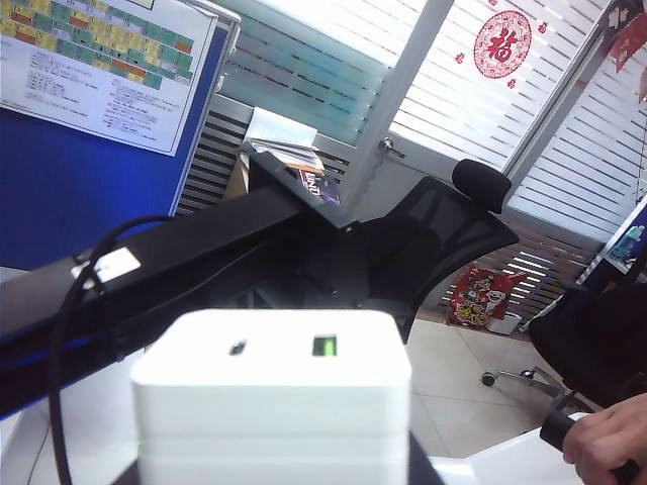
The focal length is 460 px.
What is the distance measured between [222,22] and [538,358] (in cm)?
285.5

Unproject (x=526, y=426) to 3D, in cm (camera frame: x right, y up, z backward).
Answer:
(90.8, -85.7, -215.9)

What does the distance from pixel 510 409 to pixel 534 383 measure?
0.932 feet

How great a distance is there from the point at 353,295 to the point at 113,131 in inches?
18.26

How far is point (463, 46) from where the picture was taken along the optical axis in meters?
1.929

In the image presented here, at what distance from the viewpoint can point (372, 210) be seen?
7.309 feet

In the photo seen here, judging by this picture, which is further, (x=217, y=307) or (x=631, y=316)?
(x=631, y=316)

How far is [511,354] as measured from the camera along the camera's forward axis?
2.735 m

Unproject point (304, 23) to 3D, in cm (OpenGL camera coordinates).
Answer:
(-10.2, 82.0, -171.5)

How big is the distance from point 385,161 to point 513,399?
135.4 cm

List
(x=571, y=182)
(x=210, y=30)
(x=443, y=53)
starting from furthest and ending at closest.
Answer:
1. (x=571, y=182)
2. (x=443, y=53)
3. (x=210, y=30)

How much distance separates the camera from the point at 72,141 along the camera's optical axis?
2.027 ft

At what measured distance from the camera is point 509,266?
8.756 ft

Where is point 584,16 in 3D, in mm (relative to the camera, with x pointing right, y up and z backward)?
(1096, 987, -1995)

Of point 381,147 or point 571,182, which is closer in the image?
point 381,147

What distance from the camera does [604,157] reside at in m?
2.406

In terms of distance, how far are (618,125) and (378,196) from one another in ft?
4.201

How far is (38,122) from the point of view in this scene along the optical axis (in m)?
0.593

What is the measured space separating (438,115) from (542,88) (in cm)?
51.4

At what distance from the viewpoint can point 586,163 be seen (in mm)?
2399

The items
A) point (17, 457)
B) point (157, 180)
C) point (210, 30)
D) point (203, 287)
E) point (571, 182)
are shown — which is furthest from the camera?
point (571, 182)

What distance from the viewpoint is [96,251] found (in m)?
0.243

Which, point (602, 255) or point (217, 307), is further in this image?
point (602, 255)
